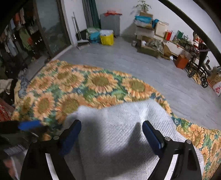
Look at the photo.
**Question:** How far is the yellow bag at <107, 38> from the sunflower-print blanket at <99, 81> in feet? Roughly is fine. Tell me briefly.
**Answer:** Looks like 6 ft.

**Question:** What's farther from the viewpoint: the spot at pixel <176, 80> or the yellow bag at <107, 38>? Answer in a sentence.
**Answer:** The yellow bag at <107, 38> is the farther one.

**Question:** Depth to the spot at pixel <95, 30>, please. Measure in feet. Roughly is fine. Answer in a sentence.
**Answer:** The camera is 6 ft from the spot at pixel <95, 30>.

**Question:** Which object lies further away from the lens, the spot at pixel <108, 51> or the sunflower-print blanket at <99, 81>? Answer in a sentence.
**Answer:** My answer is the spot at pixel <108, 51>.

